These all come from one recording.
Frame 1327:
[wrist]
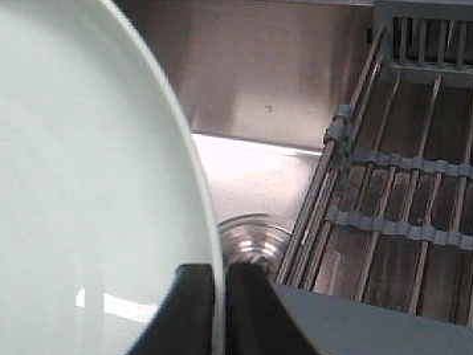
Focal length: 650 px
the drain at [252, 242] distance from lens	68.2 centimeters.
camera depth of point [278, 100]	72.2 centimeters.
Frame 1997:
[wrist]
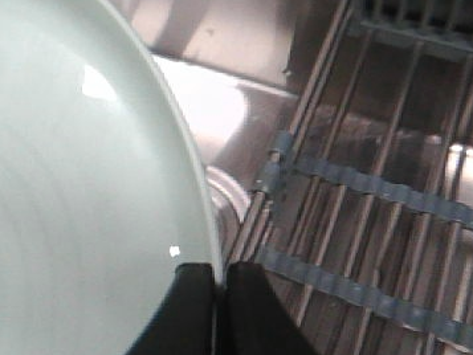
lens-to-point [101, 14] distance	15.4 centimeters.
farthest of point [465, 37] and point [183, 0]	Point [183, 0].
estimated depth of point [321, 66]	42.8 centimeters.
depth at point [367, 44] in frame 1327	63.6 centimeters.
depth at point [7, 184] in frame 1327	16.7 centimeters.
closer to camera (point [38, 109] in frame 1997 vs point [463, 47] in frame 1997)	Point [38, 109] in frame 1997.
